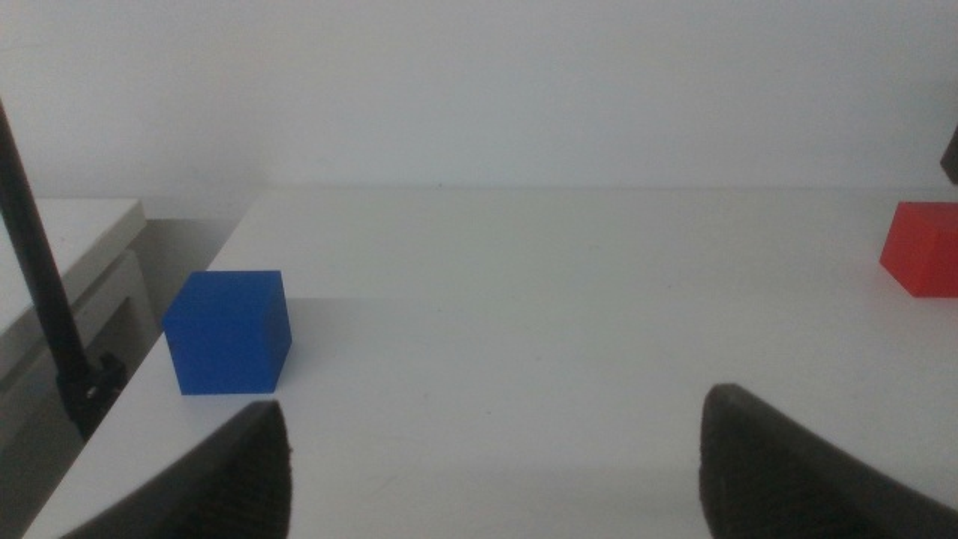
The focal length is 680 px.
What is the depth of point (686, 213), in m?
0.59
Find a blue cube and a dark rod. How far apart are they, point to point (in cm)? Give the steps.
Blue cube: pixel (225, 319), depth ≈ 36.0 cm
Dark rod: pixel (21, 217), depth ≈ 41.9 cm
Offset across the image ≈ 16.0 cm
Depth offset = 41.9 - 36.0 = 5.9 cm
Distance = sqrt(offset across the image^2 + depth offset^2) = sqrt(16.0^2 + 5.9^2) = 17.1 cm
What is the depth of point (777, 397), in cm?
37.9
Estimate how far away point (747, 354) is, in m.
0.42
